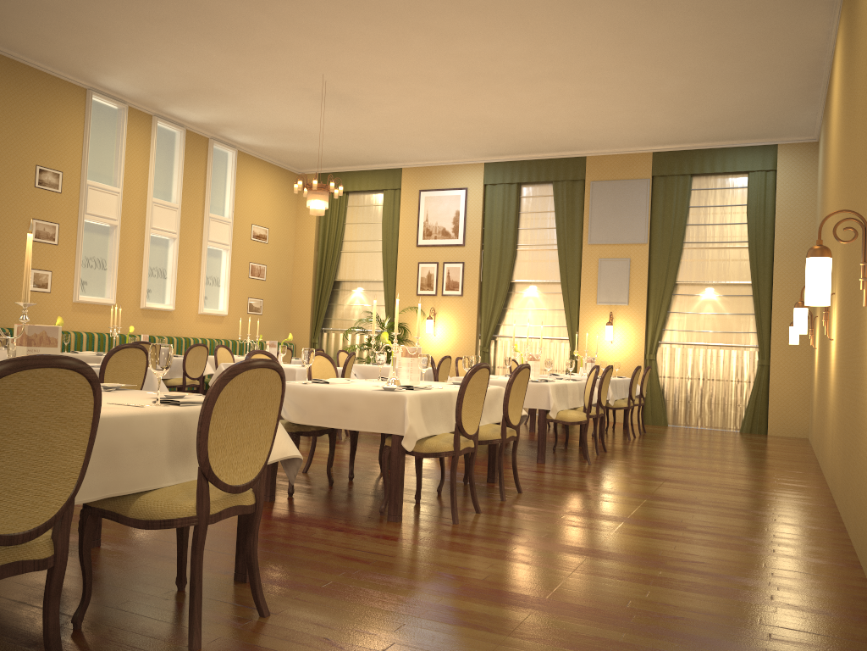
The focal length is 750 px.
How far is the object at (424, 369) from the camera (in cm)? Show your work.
Edge pixels: (425, 353), (425, 380)
Real size ≈ 17.9 cm
Apparent size = 380 - 353 = 27 px
Distance = focal length · real size / apparent size = 750 · 17.9 / 27 = 497.2 cm
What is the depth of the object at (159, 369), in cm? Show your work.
Edge pixels: (159, 343), (159, 404)
Real size ≈ 22.6 cm
Apparent size = 404 - 343 = 61 px
Distance = focal length · real size / apparent size = 750 · 22.6 / 61 = 277.9 cm
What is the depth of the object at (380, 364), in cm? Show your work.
Edge pixels: (380, 352), (380, 381)
Real size ≈ 22.3 cm
Apparent size = 381 - 352 = 29 px
Distance = focal length · real size / apparent size = 750 · 22.3 / 29 = 576.7 cm
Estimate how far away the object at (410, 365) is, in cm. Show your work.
Edge pixels: (408, 346), (408, 385)
Real size ≈ 28.1 cm
Apparent size = 385 - 346 = 39 px
Distance = focal length · real size / apparent size = 750 · 28.1 / 39 = 540.4 cm
